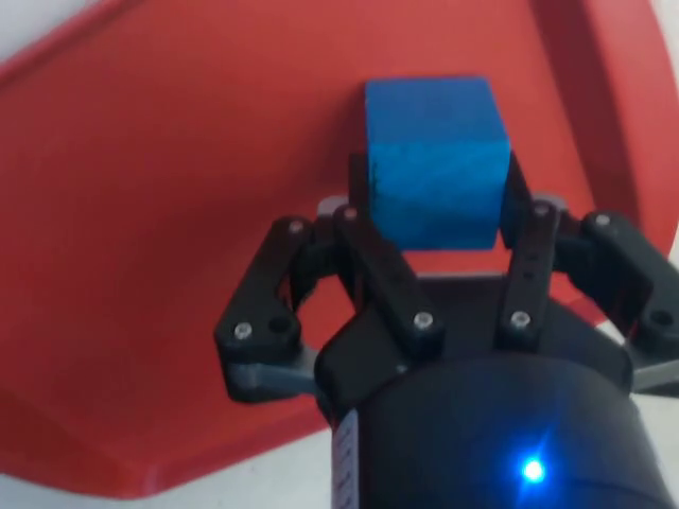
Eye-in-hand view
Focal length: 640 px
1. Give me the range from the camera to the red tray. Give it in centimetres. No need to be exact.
29
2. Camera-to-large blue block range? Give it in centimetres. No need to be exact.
21
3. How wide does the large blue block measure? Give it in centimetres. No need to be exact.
4
